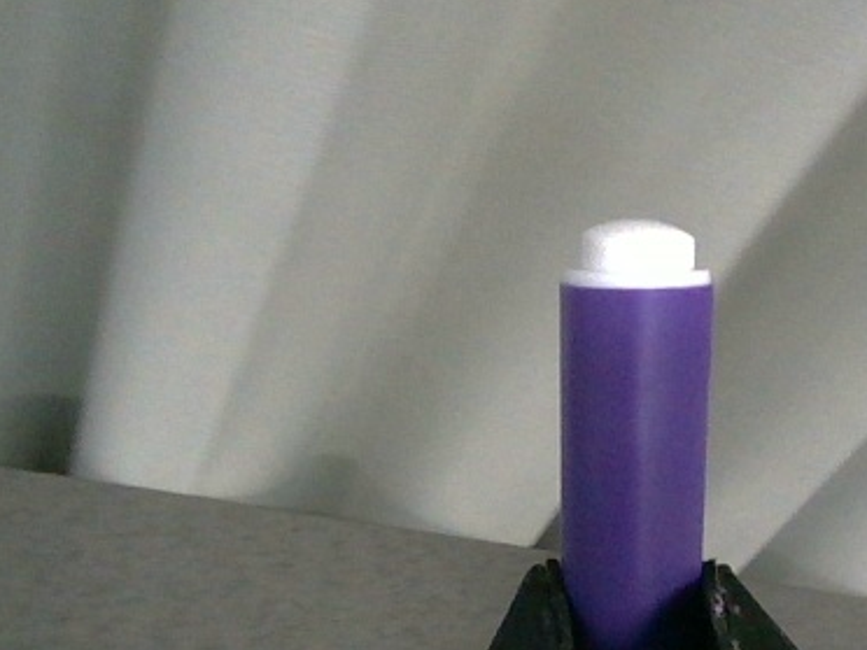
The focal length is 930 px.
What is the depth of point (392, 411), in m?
0.445
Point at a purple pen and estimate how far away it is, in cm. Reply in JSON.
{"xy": [637, 306], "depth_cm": 8.6}
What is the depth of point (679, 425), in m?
0.088
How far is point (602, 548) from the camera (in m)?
0.089
